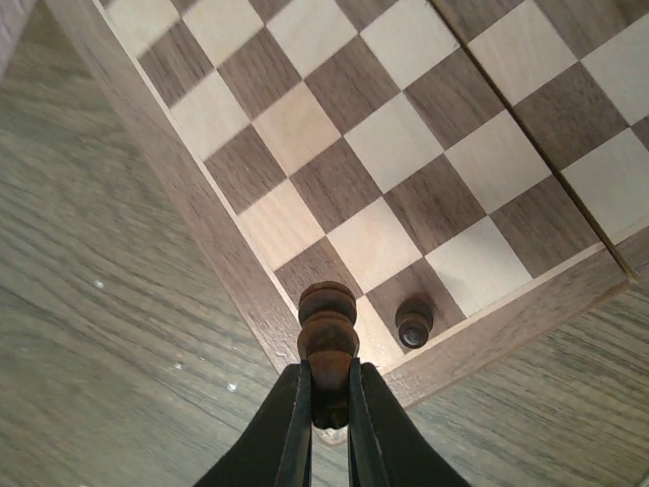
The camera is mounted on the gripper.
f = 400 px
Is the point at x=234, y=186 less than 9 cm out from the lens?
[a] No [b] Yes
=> a
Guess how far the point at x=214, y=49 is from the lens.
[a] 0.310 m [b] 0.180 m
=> b
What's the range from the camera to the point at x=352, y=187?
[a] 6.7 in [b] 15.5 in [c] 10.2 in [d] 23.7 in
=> a
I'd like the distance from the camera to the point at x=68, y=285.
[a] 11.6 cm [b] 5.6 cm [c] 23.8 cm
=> c
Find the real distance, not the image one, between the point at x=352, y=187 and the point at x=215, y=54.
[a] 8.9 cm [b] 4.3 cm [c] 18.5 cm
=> a
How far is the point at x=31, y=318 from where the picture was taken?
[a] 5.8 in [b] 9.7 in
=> b
